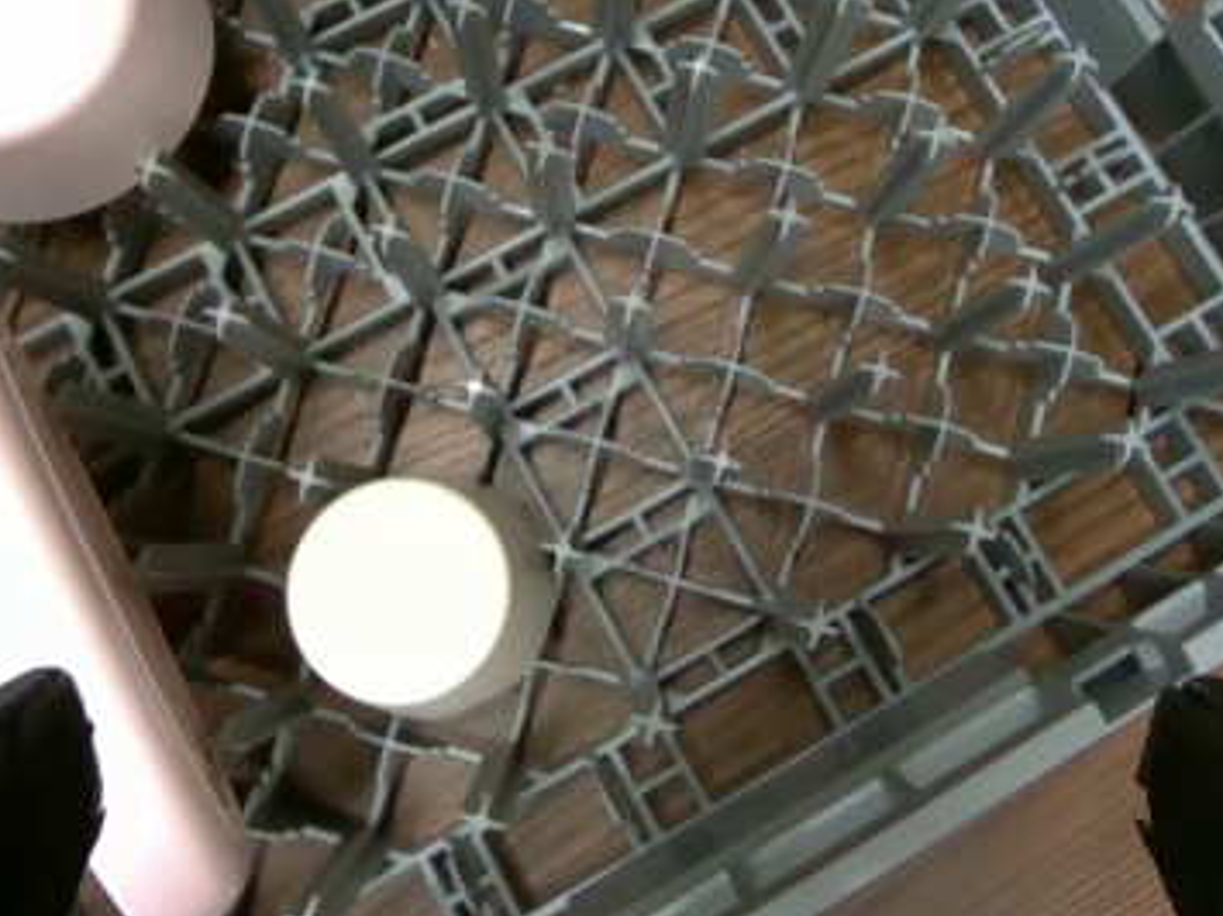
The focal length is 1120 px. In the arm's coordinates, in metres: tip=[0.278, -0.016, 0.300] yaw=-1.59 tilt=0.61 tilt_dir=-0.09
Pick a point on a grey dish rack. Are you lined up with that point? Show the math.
Grey dish rack: pixel (942, 91)
Where the gripper would land if it went straight down: (583, 585)
Gap right in the image: about 0.134 m
Gap up in the image: about 0.185 m
Image right, in the arm's axes = (cos(yaw), sin(yaw)) = (cos(-1.59), sin(-1.59)) = (-0.019, -1.000)
Image up, in the arm's axes = (-sin(yaw), cos(yaw)) = (1.000, -0.019)
Move = gap right * image right + gap up * image up = 0.134 * (-0.019, -1.000) + 0.185 * (1.000, -0.019) = (0.182, -0.138) m
New position = tip + move = (0.278, -0.016) + (0.182, -0.138) = (0.460, -0.154) m
Distance to move = sqrt(0.182^2 + (-0.138)^2) = 0.228 m
Lined up (within 0.02 m)? 0.228 >= 0.02, so no
